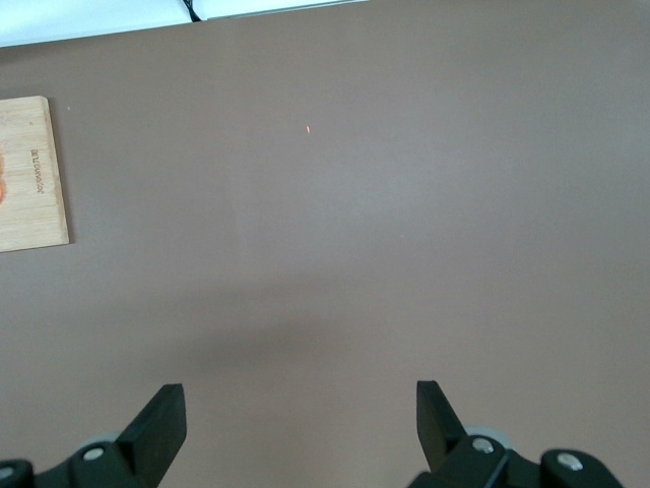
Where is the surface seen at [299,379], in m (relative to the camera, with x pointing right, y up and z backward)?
(-0.048, -0.224, -0.656)

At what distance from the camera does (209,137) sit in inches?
25.08

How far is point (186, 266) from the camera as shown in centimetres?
64.8

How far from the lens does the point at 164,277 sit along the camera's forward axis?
64.8 cm

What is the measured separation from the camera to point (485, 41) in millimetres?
627

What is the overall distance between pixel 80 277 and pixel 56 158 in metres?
0.197

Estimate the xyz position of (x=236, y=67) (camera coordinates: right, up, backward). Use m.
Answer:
(-0.148, 0.287, -0.631)

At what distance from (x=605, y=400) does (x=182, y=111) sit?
0.852m

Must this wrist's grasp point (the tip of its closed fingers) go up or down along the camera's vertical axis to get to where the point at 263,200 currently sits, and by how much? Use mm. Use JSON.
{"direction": "up", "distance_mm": 133}

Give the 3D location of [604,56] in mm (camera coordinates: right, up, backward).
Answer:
(447, 305, -628)

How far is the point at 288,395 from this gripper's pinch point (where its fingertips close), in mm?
533

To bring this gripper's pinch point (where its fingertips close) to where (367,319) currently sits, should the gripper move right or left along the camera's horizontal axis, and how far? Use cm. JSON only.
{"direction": "right", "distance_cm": 7.6}

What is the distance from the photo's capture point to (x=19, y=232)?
24.82 inches

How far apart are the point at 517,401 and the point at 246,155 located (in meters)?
0.609

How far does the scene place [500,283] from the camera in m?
0.647

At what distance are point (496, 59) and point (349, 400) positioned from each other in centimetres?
60.7

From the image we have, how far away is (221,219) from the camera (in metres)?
0.643

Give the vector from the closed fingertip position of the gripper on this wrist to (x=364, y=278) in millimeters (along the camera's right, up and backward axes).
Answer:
(71, 7, -483)

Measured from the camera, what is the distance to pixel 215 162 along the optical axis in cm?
63.9

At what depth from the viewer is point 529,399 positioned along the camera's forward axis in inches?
25.82

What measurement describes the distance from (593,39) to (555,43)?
6.2 cm

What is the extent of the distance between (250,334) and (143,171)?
1.052 ft
